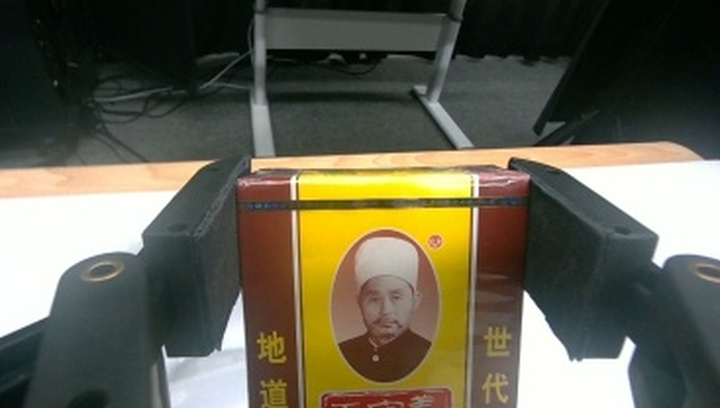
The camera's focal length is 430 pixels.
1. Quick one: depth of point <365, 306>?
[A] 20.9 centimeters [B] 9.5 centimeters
B
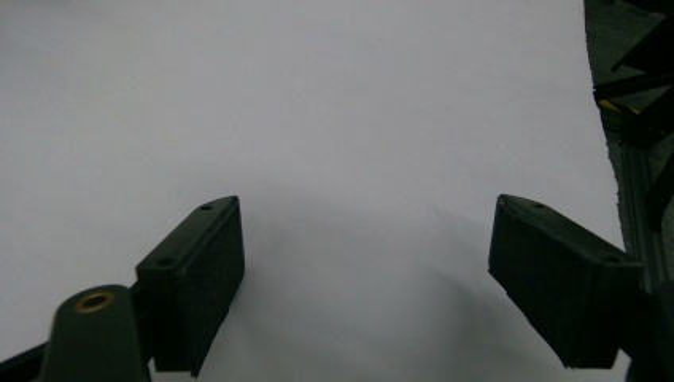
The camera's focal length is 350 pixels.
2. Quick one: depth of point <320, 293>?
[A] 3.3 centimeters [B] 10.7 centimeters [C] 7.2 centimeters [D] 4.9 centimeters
B
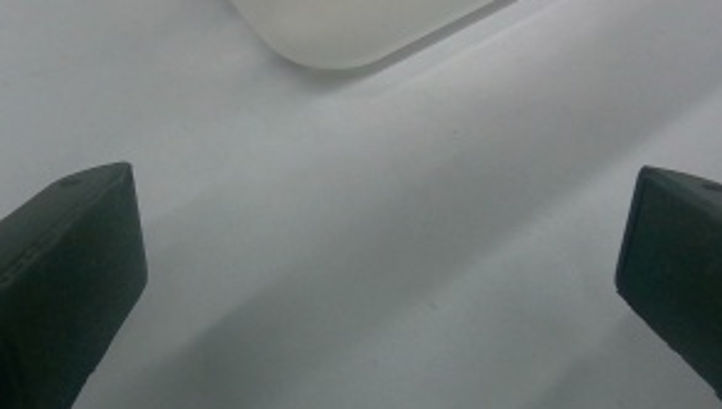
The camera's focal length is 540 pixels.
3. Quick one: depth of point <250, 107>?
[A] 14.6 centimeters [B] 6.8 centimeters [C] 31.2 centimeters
A
